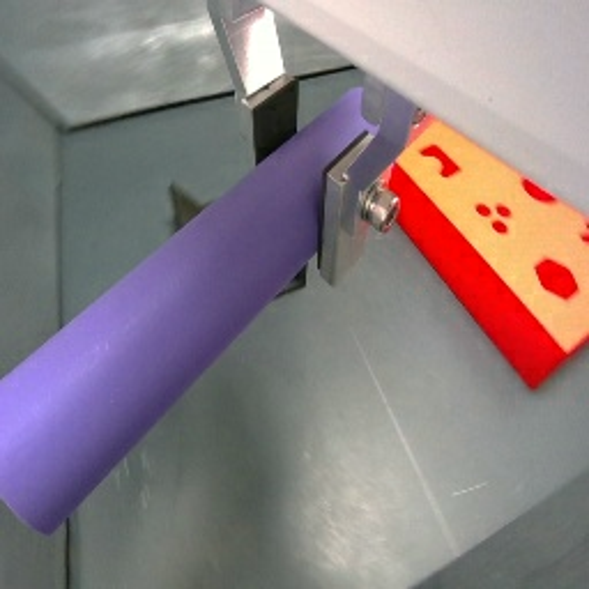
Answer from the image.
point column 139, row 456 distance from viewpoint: 0.276 meters
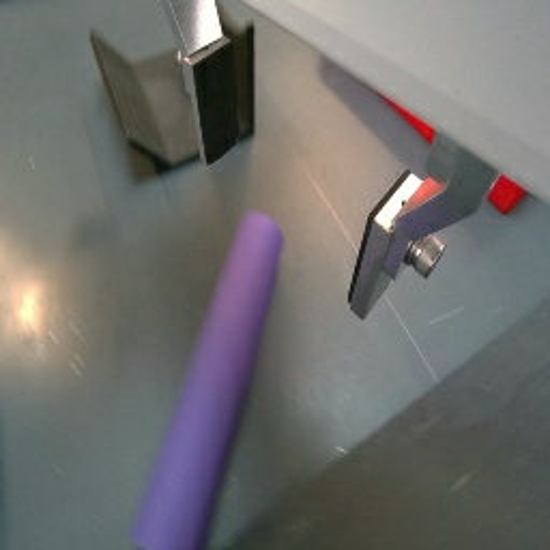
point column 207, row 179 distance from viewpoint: 0.276 meters
